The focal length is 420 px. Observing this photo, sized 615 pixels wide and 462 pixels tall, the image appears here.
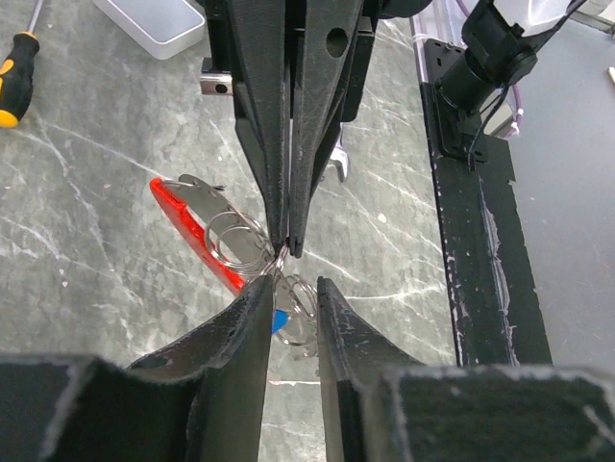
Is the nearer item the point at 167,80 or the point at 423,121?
the point at 167,80

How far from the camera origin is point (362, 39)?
0.175 meters

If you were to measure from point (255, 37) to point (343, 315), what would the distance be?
100 millimetres

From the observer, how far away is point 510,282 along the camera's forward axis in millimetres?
467

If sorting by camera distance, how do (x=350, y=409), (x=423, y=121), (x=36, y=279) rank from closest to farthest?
(x=350, y=409)
(x=36, y=279)
(x=423, y=121)

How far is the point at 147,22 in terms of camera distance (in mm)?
445

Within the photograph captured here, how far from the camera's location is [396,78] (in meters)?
0.551

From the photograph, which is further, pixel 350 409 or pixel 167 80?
pixel 167 80

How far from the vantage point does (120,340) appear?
12.87 inches

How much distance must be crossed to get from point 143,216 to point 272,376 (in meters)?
0.181

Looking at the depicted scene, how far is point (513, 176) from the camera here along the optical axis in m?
0.541

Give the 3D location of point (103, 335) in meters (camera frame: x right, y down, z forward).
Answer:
(-0.160, 0.082, 0.324)

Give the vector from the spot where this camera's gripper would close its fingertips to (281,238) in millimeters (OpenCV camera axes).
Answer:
(-6, -16, 12)

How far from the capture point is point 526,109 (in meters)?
0.611

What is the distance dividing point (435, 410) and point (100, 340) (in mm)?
345

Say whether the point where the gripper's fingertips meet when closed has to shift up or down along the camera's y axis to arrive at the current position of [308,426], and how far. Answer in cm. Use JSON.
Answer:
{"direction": "down", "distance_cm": 14.5}

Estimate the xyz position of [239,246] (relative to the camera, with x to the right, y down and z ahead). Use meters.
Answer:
(-0.028, 0.007, 0.175)

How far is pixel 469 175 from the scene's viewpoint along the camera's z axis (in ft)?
1.695

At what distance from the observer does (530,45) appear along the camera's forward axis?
0.434 metres

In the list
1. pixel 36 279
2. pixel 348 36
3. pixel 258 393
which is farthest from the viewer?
pixel 36 279

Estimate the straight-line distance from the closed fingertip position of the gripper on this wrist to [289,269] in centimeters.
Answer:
24.6

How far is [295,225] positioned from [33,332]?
0.264 metres

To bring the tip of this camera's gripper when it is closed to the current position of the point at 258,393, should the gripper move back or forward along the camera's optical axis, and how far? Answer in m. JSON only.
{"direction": "back", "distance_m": 0.039}

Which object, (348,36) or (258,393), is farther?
(348,36)

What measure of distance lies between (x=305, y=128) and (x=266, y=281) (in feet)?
0.190

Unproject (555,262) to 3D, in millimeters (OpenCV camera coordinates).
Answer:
(306, 38, 503)

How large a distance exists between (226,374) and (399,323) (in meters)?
0.361
